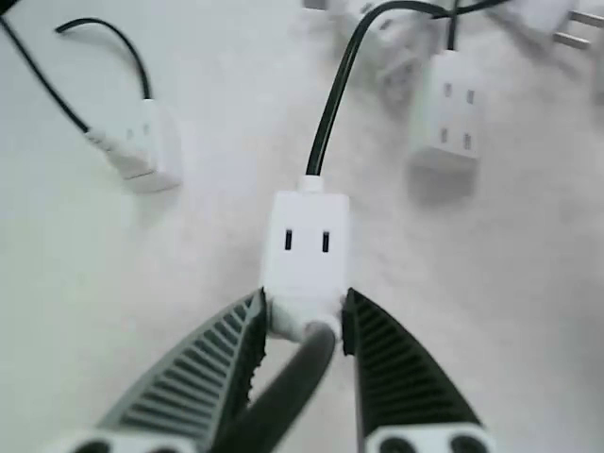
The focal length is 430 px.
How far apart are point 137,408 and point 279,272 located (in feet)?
0.206

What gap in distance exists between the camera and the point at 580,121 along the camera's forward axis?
19.8 centimetres

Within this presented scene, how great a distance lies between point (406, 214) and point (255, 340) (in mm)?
131

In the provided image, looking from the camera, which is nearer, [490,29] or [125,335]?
[490,29]

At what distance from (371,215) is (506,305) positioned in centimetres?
7.6

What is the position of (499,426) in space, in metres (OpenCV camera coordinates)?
(0.087, 0.088, 0.188)

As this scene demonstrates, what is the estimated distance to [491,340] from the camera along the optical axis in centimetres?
19.5

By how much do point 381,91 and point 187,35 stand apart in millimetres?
137

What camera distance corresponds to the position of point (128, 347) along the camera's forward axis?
25.8 centimetres

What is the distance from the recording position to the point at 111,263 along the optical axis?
0.891ft

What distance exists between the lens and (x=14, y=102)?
1.061ft

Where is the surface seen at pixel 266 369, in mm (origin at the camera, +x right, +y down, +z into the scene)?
(-19, 76, 227)

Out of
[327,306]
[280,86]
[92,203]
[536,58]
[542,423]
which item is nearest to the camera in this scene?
[327,306]

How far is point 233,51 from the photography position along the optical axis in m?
0.265

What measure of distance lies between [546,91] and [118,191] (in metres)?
0.251

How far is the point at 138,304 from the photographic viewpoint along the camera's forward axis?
261mm

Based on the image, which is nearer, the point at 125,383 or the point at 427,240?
the point at 427,240

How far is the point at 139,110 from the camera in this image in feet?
0.851

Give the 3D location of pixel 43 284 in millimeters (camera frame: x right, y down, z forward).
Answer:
(-173, 39, 287)

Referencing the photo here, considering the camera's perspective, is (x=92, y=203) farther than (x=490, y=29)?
Yes

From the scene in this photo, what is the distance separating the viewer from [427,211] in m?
0.213

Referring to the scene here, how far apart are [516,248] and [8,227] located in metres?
0.328

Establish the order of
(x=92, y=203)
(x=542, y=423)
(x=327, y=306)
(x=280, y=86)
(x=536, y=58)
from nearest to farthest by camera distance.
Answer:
(x=327, y=306) < (x=542, y=423) < (x=536, y=58) < (x=280, y=86) < (x=92, y=203)
